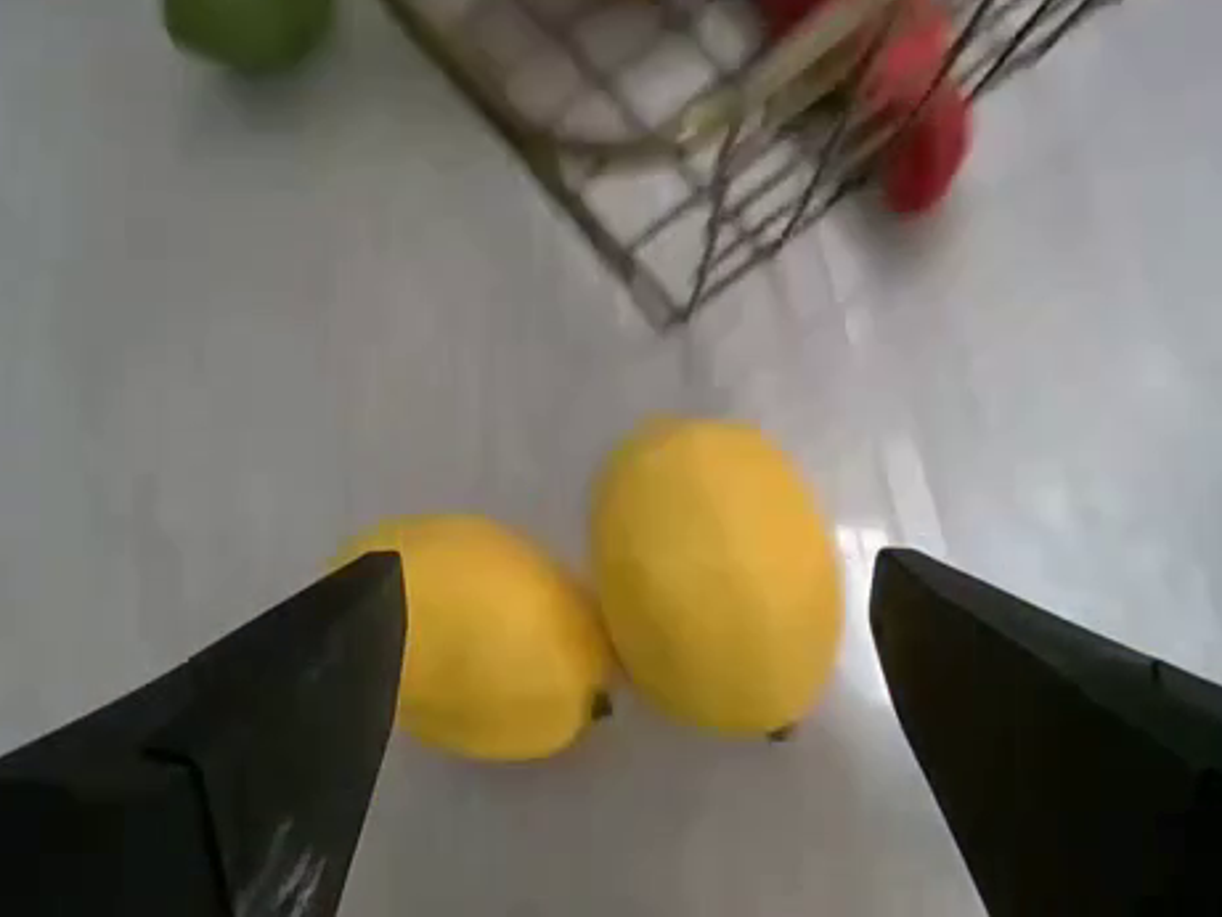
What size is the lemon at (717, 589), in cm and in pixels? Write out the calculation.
Physical span ≈ 6.0 cm
Opposite edges: (717, 422), (717, 730)
Span in the image = 730 - 422 = 308 px
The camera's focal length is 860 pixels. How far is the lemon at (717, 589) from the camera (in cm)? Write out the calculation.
Depth = focal length * physical span / span in the image = 860 * 6.0 / 308 = 16.8 cm
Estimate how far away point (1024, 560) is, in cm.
19.9
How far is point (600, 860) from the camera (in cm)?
20.0
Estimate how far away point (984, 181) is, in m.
0.228
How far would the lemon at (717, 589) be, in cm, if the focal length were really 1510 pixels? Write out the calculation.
Depth = focal length * physical span / span in the image = 1510 * 6.0 / 308 = 29.4 cm
